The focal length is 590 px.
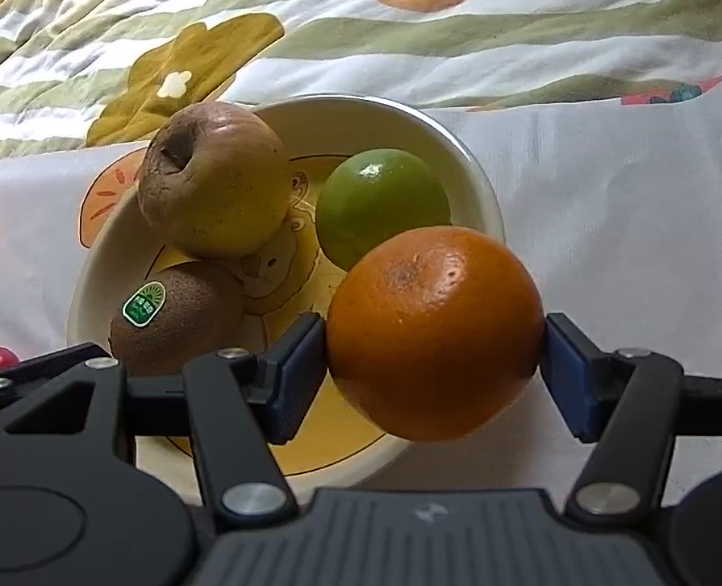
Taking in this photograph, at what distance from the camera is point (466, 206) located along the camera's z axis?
0.238 m

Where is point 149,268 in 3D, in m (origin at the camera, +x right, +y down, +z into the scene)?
(-0.111, -0.010, 0.304)

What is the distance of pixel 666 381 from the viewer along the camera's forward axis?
8.6 centimetres

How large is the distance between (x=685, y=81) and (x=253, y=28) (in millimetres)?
540

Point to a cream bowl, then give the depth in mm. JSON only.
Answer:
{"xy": [469, 164], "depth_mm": 241}

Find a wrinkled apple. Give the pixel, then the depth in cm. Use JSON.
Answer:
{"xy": [215, 184], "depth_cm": 24.3}

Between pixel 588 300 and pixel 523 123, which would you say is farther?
pixel 523 123

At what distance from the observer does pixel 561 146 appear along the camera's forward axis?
275 mm

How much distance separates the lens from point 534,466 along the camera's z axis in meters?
0.210

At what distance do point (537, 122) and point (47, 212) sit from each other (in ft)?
1.066

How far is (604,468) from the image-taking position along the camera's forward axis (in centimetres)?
6.7

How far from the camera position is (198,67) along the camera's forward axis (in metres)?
0.737

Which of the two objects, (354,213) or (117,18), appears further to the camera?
(117,18)

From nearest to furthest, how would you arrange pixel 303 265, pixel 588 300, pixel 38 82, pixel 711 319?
1. pixel 711 319
2. pixel 588 300
3. pixel 303 265
4. pixel 38 82

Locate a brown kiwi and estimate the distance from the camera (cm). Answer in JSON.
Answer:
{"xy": [176, 308], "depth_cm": 24.1}

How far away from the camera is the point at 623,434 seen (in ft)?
0.240

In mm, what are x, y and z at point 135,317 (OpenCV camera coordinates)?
(-95, 13, 242)

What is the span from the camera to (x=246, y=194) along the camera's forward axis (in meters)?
0.248

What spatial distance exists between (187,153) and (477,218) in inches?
5.14

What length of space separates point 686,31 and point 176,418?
615 mm
